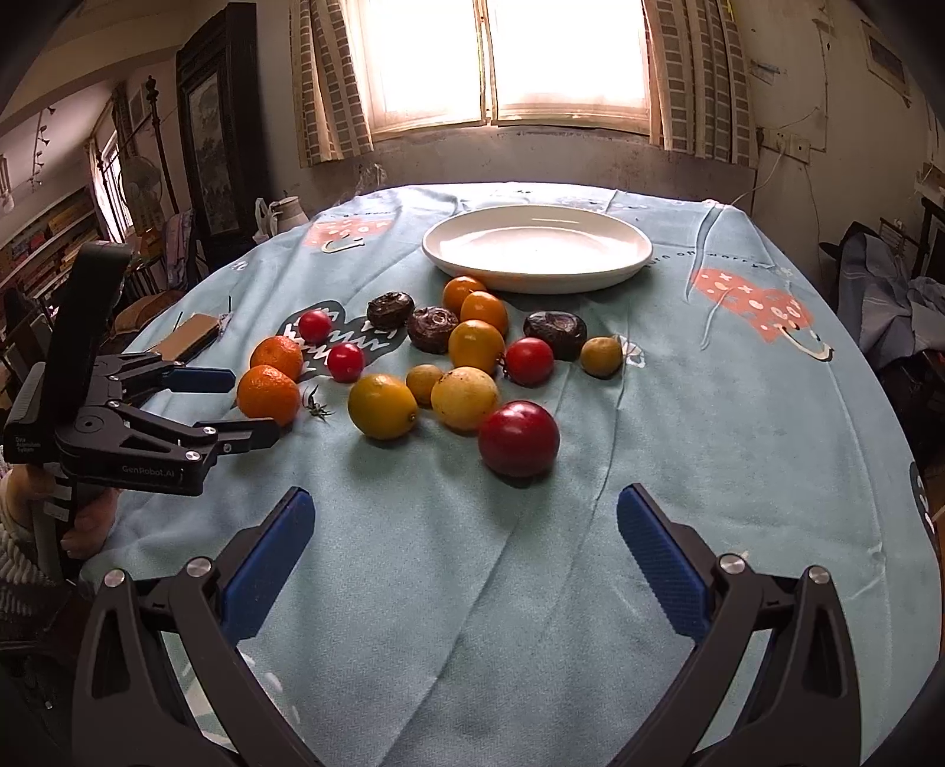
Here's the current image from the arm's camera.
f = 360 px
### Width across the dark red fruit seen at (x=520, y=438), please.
0.040 metres

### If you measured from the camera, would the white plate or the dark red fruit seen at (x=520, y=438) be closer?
The dark red fruit

